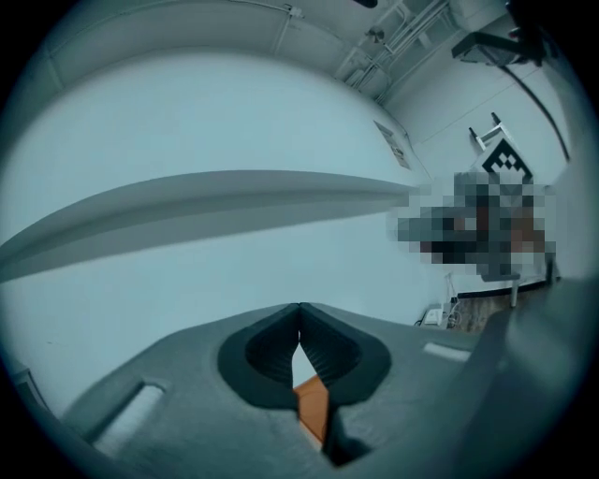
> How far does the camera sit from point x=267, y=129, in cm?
46.9 centimeters
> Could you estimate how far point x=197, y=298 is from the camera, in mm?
394 millimeters
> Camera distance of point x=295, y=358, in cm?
47.3 centimeters
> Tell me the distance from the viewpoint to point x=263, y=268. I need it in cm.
51.5 centimeters
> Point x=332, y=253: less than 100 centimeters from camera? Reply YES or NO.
YES
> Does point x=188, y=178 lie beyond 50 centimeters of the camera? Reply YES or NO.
NO
